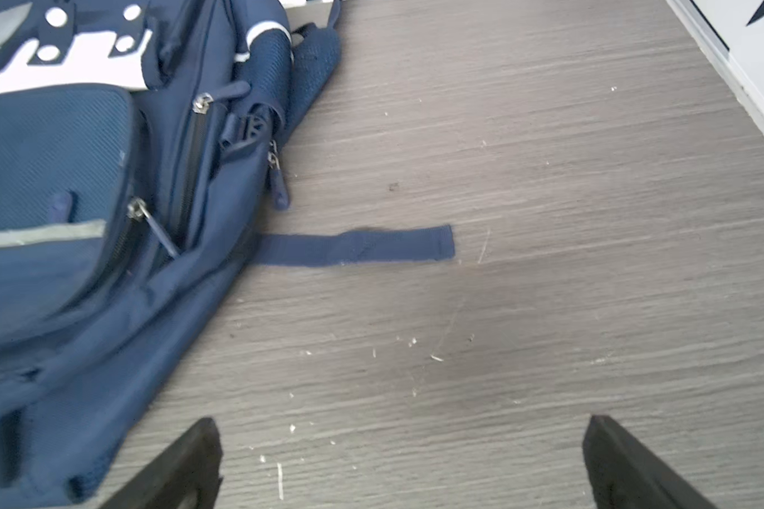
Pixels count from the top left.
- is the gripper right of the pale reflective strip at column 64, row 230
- Yes.
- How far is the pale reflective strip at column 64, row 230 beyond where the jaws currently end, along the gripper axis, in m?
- About 0.130 m along the axis.
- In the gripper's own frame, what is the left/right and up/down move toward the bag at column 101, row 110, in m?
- Shift 0.198 m left and 0.038 m up.
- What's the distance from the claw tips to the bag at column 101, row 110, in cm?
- I'd put it at 27.8 cm.
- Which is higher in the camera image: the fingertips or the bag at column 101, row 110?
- The bag at column 101, row 110 is higher in the camera image.
